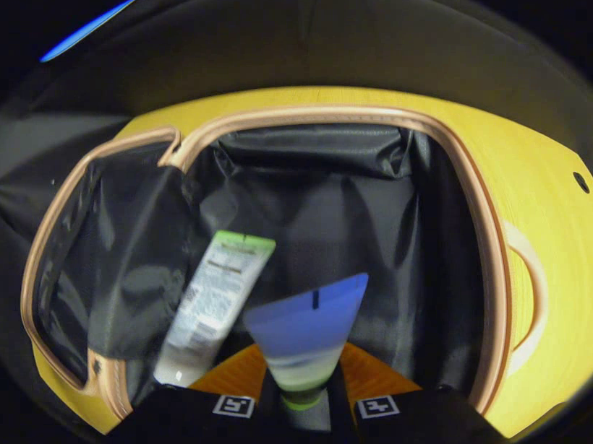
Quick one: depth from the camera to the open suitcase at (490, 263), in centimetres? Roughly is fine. 10 cm.
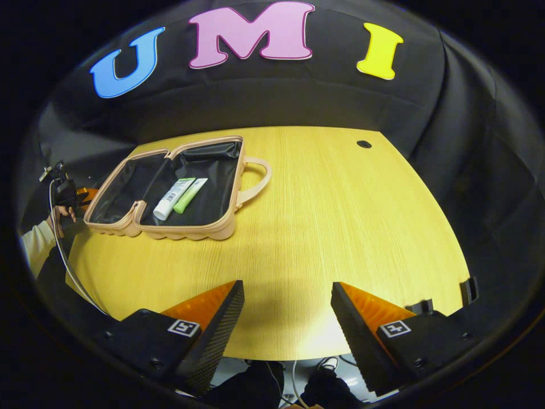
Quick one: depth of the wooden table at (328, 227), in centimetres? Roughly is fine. 35 cm.
